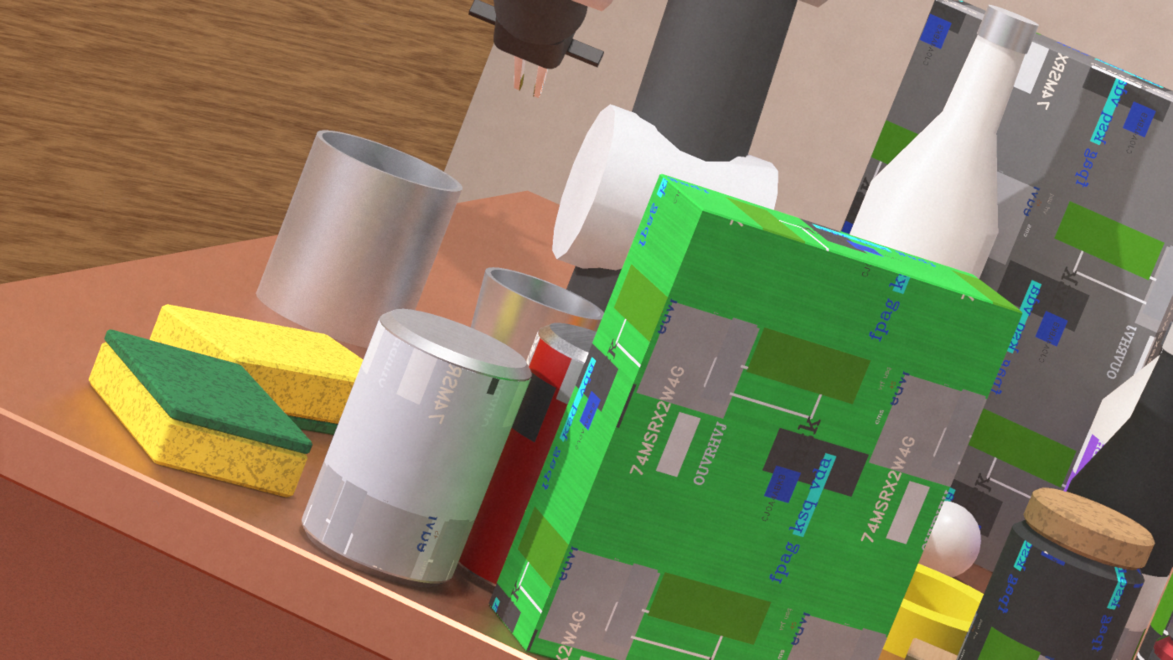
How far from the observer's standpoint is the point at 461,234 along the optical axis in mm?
2850

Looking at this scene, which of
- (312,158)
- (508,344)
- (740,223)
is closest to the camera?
(740,223)

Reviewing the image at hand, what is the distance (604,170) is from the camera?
7.734ft

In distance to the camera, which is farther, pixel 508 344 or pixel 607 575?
pixel 508 344

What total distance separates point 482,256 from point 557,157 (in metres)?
3.104

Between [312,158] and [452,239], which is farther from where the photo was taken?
[452,239]

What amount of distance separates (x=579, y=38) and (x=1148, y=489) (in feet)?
12.826

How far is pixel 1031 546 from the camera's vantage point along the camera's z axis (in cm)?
197.2

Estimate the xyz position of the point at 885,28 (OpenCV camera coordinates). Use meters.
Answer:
(0.382, -0.385, 5.552)

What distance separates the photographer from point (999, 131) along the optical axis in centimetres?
245.7

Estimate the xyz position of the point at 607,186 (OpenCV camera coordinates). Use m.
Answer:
(0.011, -0.078, 2.358)

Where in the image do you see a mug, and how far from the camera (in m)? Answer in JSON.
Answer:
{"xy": [357, 237], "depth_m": 2.394}

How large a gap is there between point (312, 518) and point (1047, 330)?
0.617 metres

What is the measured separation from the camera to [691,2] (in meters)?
2.397

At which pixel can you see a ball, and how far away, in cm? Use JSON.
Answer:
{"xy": [952, 541], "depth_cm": 237.9}

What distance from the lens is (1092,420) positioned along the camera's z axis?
2.447 m

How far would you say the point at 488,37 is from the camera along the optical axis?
19.652 ft

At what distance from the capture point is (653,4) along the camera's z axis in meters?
5.815

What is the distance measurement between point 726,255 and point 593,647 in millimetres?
189
